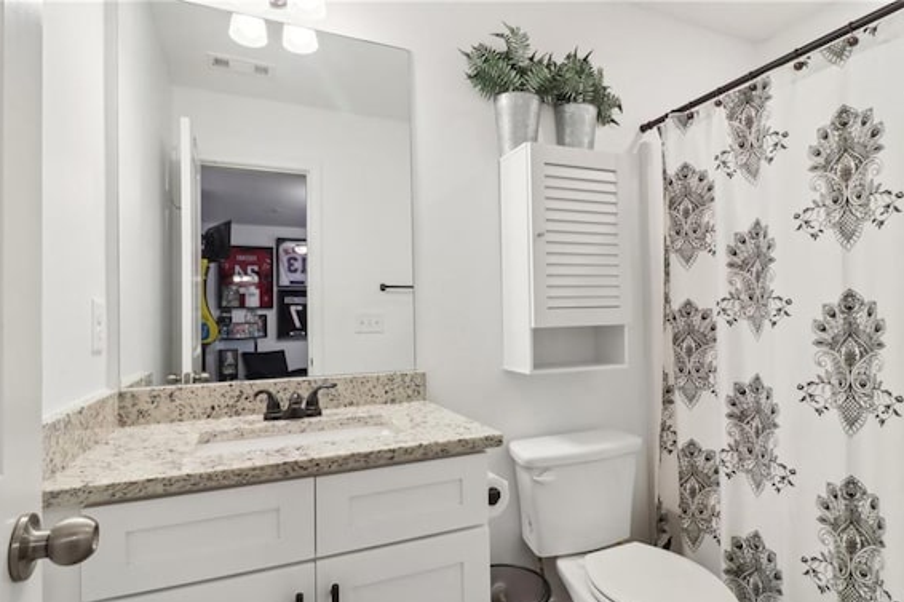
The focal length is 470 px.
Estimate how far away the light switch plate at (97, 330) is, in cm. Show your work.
Endpoints: (98, 298), (98, 356)
Real span ≈ 13.4 cm
Span in pixels = 356 - 298 = 58 px
Depth = focal length × real span / span in pixels = 470 × 13.4 / 58 = 108.6 cm
